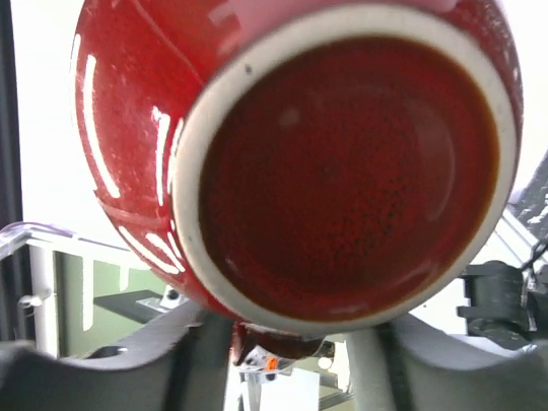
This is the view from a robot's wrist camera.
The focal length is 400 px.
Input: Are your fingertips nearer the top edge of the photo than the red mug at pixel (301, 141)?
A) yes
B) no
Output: B
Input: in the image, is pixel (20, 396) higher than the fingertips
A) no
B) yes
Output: A
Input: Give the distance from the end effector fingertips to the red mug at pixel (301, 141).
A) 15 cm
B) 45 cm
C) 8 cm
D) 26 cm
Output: C
